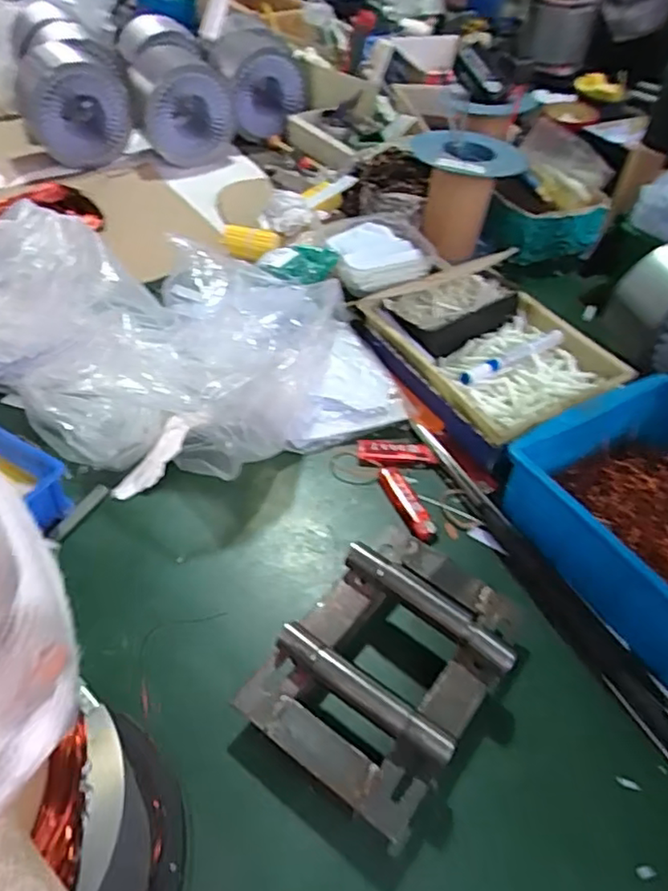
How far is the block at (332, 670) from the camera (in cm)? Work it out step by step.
Opposite edges: (459, 568), (313, 779)
True size across the view ≈ 18.7 cm
Size in the image = √((459 − 313)² + (779 − 568)²) = 257 px
Focal length ≈ 640 px
Distance = focal length × true size ÷ size in the image = 640 × 18.7 ÷ 257 = 46.6 cm
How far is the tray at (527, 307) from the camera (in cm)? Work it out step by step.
Opposite edges: (355, 303), (635, 373)
True size across the view ≈ 30.6 cm
Size in the image = √((635 − 355)² + (373 − 303)²) = 289 px
Distance = focal length × true size ÷ size in the image = 640 × 30.6 ÷ 289 = 67.8 cm
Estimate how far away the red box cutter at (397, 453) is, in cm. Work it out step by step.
Opposite edges: (355, 454), (435, 456)
True size across the view ≈ 7.9 cm
Size in the image = √((435 − 355)² + (456 − 454)²) = 80 px
Distance = focal length × true size ÷ size in the image = 640 × 7.9 ÷ 80 = 63.2 cm
